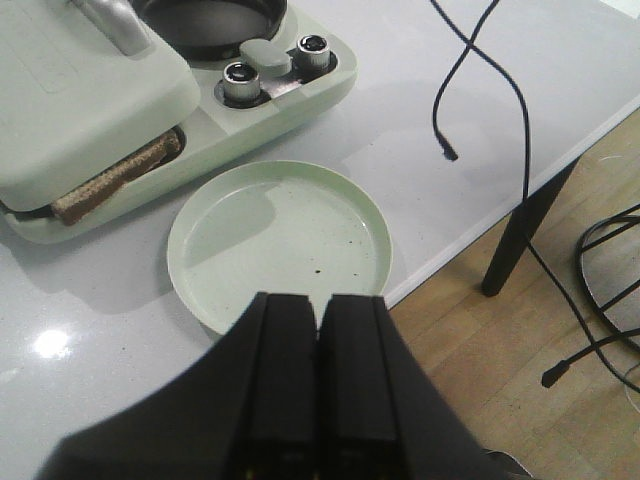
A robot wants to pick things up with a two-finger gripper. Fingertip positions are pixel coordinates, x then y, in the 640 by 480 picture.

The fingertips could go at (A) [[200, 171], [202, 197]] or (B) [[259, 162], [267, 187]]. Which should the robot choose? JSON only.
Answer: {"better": "B", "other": "finger_hits_object"}

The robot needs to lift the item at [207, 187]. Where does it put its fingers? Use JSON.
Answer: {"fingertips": [[159, 239], [201, 238]]}

